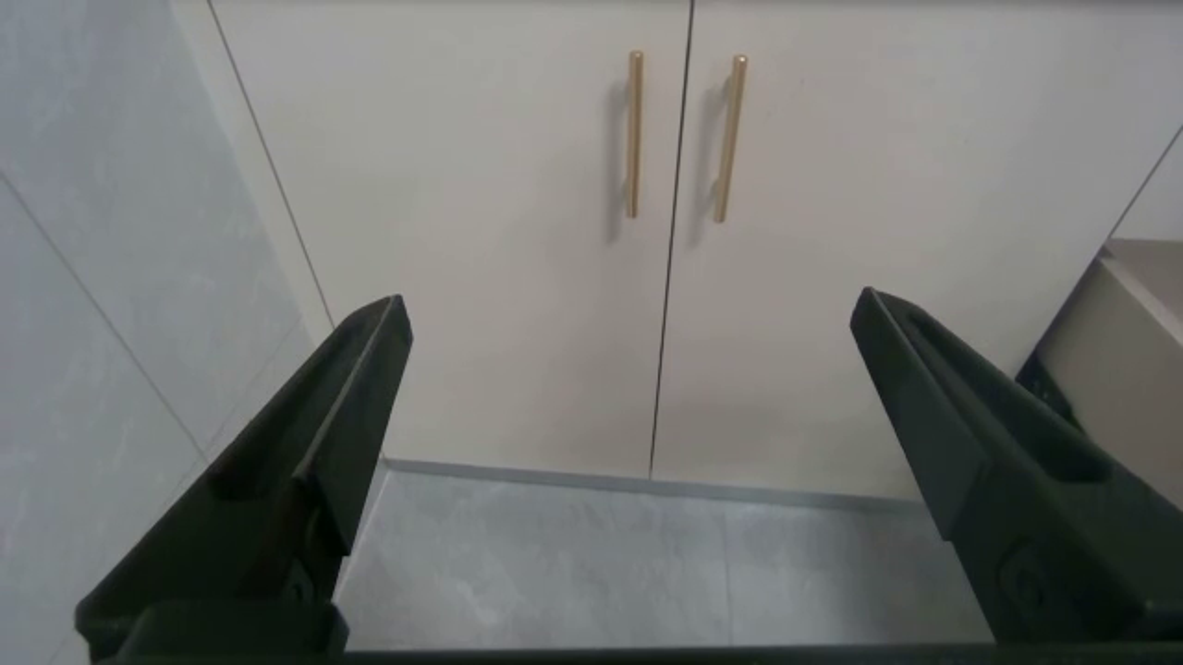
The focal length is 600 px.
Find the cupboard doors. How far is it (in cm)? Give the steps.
Position in the image: (684, 259)
Edge pixels: (676, 220), (1091, 258)
Span in pixels = √((1091 − 676)² + (258 − 220)²) = 417 px
Physical span ≈ 39.3 cm
Depth = focal length × physical span ÷ span in pixels = 600 × 39.3 ÷ 417 = 56.5 cm
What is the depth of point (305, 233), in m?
0.625
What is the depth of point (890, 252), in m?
0.575
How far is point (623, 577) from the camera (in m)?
0.868
